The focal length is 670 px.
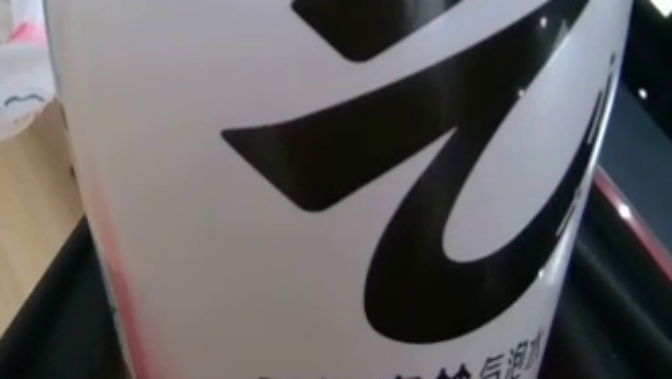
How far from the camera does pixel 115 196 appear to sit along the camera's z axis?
0.219 feet

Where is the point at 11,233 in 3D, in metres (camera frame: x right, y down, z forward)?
(-0.153, 0.020, 0.301)

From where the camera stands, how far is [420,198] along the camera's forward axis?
0.065 meters

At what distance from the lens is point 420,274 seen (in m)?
0.069

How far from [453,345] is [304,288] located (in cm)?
1.9

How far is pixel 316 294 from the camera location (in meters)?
0.067

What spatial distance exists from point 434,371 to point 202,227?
3.0 cm

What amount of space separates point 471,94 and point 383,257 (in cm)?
1.7

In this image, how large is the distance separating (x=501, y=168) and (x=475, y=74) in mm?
10

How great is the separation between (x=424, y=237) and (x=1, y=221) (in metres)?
0.286

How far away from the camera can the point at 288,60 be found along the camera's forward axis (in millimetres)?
58

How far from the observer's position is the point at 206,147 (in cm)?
6.2

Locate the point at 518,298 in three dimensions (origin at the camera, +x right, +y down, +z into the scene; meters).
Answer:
(0.020, 0.012, 0.076)

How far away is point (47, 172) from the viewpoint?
391mm

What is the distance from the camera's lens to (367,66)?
5.9 centimetres

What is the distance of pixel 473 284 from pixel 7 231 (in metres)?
0.282

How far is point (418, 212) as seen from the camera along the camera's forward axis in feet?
0.216

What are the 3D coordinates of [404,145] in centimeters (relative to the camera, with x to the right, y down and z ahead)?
(0.6, -0.4, 6.3)
